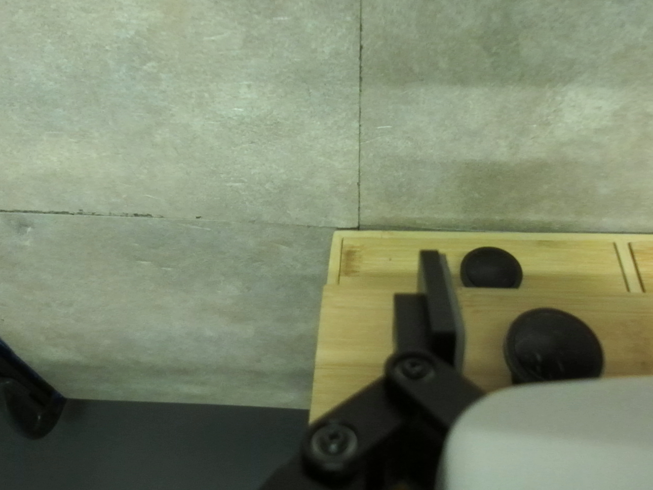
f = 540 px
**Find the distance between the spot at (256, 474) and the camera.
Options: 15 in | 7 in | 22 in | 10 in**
22 in

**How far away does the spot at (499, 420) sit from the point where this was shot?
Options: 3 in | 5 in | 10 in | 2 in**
3 in

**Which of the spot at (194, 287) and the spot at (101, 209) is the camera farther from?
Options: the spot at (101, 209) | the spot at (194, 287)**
the spot at (194, 287)

